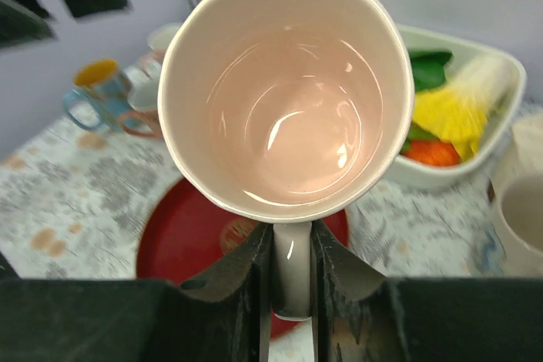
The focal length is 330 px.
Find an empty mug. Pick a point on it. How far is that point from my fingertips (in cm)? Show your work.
Where the fingertips would meet: at (291, 222), depth ≈ 14.9 cm
Empty mug: at (287, 100), depth ≈ 15.0 cm
Forward = object depth - fingertip depth = 15.0 - 14.9 = 0.1 cm
Right of the fingertips ≈ -0.2 cm
Down from the fingertips ≈ -5.5 cm
Total distance = sqrt(forward^2 + right^2 + down^2) = sqrt(0.1^2 + (-0.2)^2 + (-5.5)^2) = 5.5 cm
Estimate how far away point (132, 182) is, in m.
0.581
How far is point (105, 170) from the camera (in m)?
0.608
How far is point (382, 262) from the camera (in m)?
0.434
